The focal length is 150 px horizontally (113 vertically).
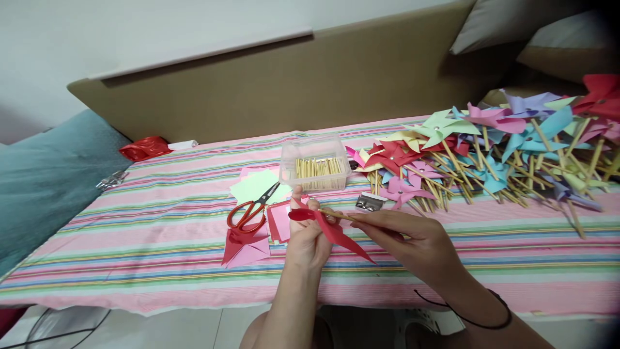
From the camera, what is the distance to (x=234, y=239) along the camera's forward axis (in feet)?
1.037

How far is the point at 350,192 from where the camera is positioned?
0.418 metres

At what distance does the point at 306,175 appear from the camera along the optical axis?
0.457 m

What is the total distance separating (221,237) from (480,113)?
63.4 cm

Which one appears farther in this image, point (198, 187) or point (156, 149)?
point (156, 149)

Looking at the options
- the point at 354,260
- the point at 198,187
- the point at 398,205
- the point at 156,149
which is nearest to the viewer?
the point at 354,260

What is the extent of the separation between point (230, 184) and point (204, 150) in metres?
0.342

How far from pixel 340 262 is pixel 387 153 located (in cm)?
32.4

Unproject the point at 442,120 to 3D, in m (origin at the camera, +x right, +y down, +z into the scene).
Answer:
(0.281, -0.147, 0.314)

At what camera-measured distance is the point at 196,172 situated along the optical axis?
0.589 metres

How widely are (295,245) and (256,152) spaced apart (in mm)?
513

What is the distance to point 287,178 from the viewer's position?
18.29 inches

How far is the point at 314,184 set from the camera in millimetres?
436

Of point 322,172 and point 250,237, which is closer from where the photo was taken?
point 250,237

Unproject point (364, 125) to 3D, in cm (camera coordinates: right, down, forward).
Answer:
(24.3, -26.5, 62.7)

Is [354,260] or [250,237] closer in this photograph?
[354,260]

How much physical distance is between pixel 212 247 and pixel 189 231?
97 millimetres

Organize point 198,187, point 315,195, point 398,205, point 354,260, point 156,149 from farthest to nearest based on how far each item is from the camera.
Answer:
1. point 156,149
2. point 198,187
3. point 315,195
4. point 398,205
5. point 354,260

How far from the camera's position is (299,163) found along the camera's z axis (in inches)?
19.70

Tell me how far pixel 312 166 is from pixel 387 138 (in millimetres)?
225

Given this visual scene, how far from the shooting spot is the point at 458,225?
315mm

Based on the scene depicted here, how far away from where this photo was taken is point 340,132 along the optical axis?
0.621m

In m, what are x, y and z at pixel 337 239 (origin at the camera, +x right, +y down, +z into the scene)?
(0.030, 0.075, 0.138)
